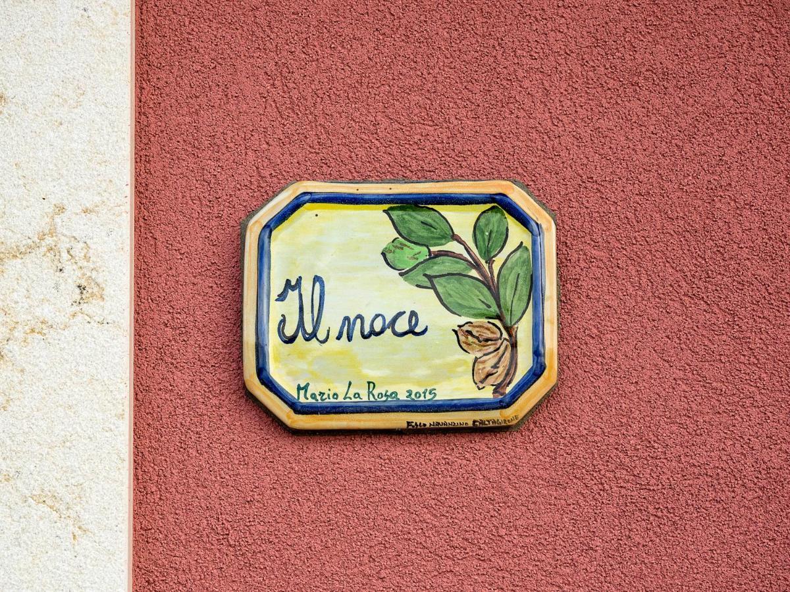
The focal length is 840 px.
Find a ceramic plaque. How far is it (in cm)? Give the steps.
Pixel: (401, 304)
Endpoints: (245, 306), (555, 301)
Size in pixels = √((555 − 245)² + (306 − 301)²) = 310 px
Actual size ≈ 25.0 cm
Distance from the camera = focal length × actual size / size in pixels = 840 × 25.0 / 310 = 67.7 cm
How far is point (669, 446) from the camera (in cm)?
68.9
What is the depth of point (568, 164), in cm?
70.2
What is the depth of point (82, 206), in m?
0.668
